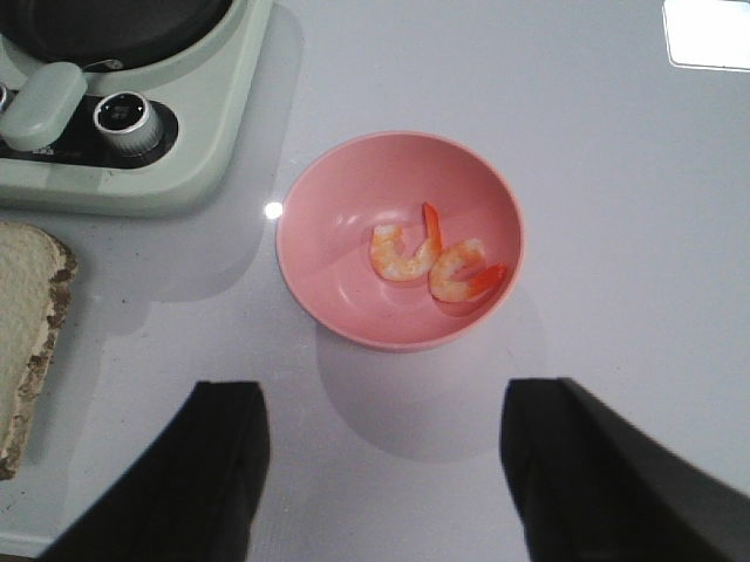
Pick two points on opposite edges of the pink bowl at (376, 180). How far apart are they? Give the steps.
Real size ≈ 13.3 cm
Edges: (277, 241), (523, 241)
Apparent size = 523 − 277 = 246 px
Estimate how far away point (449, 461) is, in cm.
31.7
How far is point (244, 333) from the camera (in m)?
0.353
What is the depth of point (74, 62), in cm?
36.0
